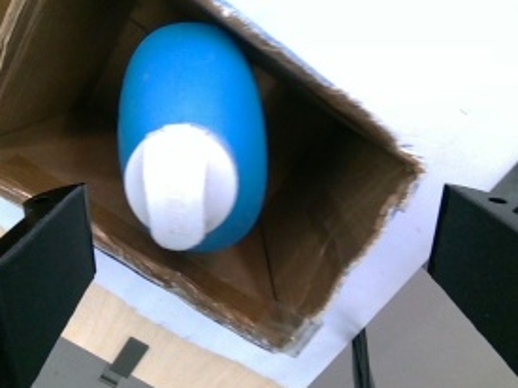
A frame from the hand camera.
Test: the blue bottle width greater than 0.02 m? Yes or no?
Answer:
Yes.
Report the depth value at the blue bottle. Give it in meters.
Answer:
0.111 m.
